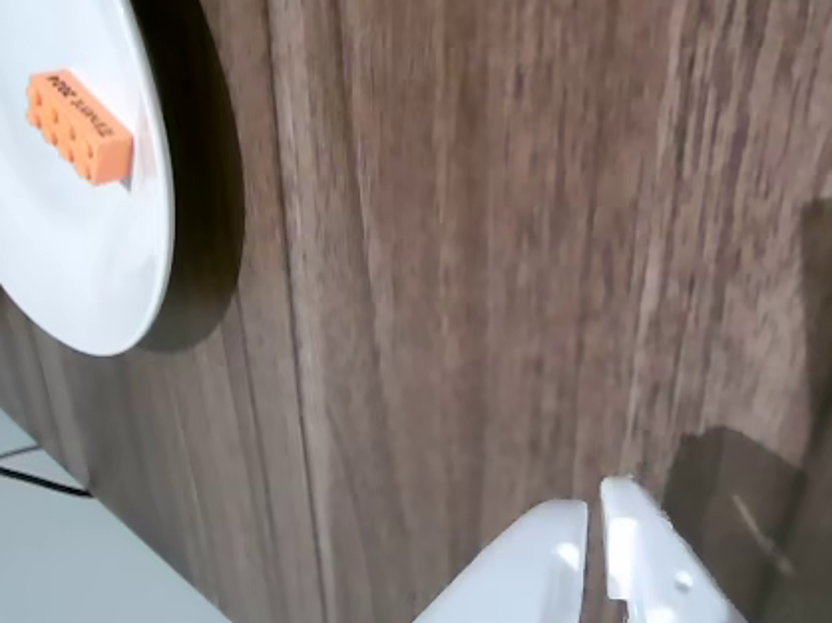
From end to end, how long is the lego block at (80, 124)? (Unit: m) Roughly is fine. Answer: Around 0.04 m.
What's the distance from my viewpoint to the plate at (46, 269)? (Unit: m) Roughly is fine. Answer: Around 0.27 m.
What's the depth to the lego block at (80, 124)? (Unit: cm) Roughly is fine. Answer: Around 21 cm.
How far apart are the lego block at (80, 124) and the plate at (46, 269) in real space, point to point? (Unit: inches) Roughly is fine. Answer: Around 4 in.
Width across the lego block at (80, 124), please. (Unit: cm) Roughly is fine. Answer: Around 2 cm.
